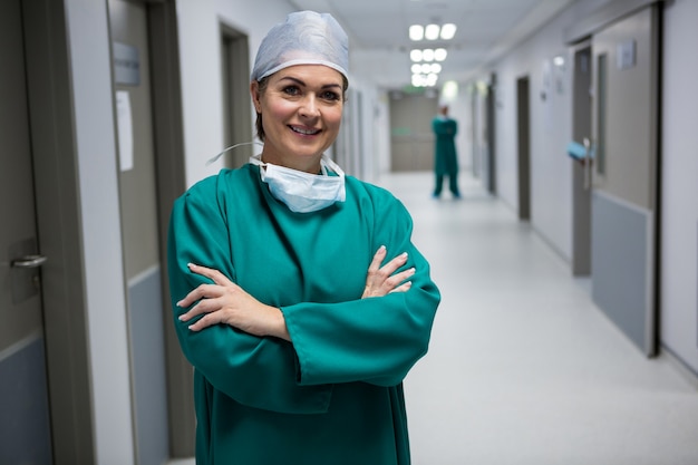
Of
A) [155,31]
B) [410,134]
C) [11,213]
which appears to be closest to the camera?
[11,213]

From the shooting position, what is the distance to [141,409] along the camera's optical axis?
288 centimetres

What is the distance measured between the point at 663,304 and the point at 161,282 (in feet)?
9.54

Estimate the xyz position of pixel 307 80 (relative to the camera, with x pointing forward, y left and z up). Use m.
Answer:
(1.41, 0.08, 0.28)

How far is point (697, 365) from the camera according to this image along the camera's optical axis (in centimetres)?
393

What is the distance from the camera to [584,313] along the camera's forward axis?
5.54 metres

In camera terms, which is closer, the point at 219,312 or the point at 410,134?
the point at 219,312

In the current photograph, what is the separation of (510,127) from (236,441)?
10.5 metres

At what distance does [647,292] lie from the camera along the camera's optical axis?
450 cm

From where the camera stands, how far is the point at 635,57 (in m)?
4.62

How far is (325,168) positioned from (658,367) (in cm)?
339

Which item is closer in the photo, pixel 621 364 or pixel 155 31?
pixel 155 31

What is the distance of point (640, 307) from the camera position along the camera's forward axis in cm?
461

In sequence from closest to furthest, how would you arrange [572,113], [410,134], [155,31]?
[155,31] → [572,113] → [410,134]

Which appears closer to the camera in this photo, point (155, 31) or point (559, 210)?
point (155, 31)

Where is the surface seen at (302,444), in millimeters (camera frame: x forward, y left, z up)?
(1440, 87, -397)

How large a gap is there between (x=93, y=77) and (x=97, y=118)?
121 millimetres

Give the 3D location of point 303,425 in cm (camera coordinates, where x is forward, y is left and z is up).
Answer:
(144, 8, -36)

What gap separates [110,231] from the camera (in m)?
2.40

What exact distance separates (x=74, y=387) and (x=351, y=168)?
407 inches

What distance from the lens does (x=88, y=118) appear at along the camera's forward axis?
2223 mm

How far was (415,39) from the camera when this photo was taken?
944 centimetres

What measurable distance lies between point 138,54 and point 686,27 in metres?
2.79
